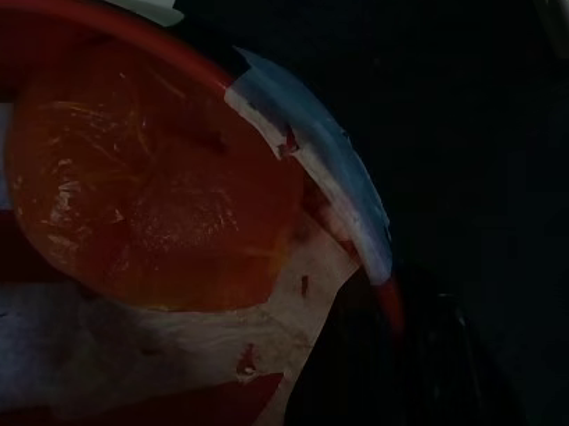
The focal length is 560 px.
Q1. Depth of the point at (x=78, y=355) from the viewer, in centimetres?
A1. 15.6 centimetres

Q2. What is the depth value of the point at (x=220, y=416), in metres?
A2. 0.150 metres

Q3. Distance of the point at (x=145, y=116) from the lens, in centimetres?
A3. 11.9 centimetres

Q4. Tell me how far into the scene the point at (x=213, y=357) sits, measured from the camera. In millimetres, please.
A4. 153 millimetres

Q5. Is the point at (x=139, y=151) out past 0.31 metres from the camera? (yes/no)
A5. no

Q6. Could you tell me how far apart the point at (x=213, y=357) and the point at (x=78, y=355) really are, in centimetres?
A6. 3.6 centimetres

